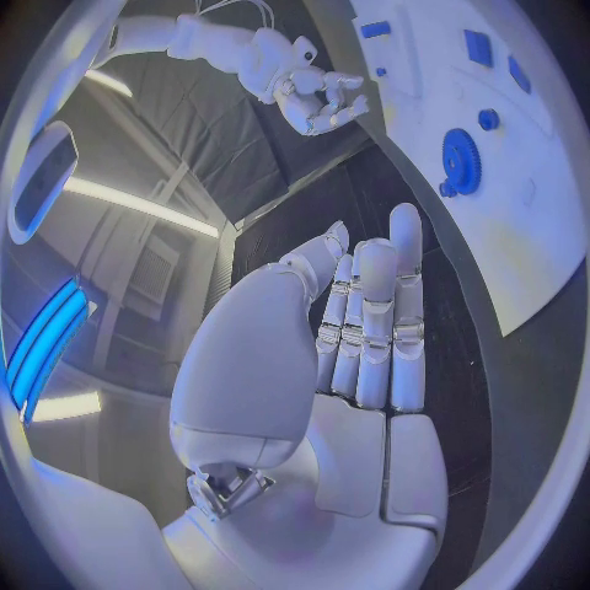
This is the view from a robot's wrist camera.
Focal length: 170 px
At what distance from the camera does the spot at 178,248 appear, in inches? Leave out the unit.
79.0
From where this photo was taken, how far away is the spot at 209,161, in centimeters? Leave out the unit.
96.6
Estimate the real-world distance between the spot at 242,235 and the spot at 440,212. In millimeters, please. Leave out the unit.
1497
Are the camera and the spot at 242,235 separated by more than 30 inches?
Yes.
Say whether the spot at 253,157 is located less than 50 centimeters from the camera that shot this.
No.
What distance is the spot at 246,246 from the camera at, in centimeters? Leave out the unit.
134.6
